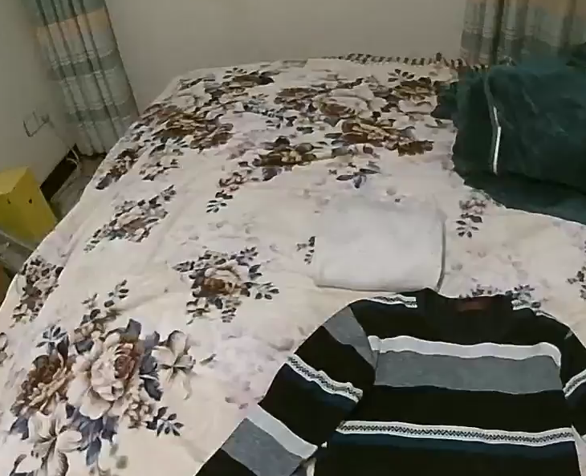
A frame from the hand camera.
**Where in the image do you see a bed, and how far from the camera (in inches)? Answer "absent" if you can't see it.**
(x=203, y=217), 44 inches

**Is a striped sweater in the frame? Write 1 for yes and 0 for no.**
1

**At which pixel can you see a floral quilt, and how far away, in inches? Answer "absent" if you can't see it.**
(x=107, y=378), 33 inches

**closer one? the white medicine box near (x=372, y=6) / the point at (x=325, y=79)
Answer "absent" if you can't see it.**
absent

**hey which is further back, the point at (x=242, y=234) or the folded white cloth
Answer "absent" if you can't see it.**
the point at (x=242, y=234)

